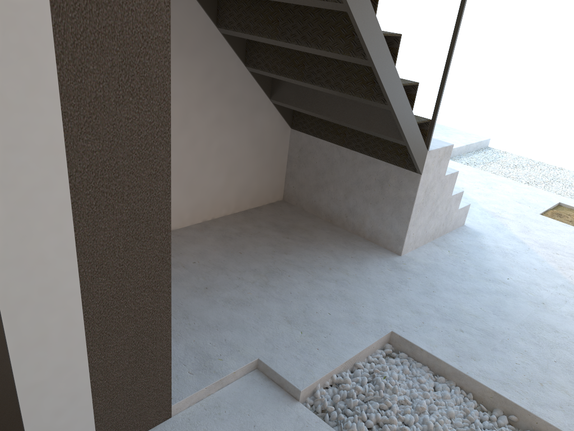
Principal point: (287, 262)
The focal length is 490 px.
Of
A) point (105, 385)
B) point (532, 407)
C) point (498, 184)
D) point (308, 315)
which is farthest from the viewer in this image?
point (498, 184)

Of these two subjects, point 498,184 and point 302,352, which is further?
point 498,184

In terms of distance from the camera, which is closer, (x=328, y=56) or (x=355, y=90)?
(x=328, y=56)

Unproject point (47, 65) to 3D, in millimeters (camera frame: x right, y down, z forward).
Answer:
(-550, -450, 1135)

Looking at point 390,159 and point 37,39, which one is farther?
point 390,159

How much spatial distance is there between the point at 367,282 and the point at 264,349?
94 cm

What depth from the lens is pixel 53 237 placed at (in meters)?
1.32

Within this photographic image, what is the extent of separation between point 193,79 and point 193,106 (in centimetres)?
16

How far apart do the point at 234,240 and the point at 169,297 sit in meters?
1.60

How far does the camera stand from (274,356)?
231 cm

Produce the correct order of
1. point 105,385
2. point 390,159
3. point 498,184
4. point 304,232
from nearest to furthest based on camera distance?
point 105,385, point 390,159, point 304,232, point 498,184

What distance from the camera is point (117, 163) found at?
1.36 meters

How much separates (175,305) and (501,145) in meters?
9.12

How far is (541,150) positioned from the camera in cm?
986

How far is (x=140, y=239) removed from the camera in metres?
1.53

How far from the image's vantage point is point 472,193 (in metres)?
4.69

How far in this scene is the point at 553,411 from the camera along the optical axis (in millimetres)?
2194

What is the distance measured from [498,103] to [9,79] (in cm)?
1561

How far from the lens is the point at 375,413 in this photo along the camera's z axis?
2.14 m

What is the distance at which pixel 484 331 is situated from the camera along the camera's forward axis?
2.68 metres

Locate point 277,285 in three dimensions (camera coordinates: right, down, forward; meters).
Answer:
(-0.06, 0.13, 2.86)

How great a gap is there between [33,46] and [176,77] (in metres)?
1.87

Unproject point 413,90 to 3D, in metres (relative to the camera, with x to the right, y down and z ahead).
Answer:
(0.69, -0.94, 2.70)
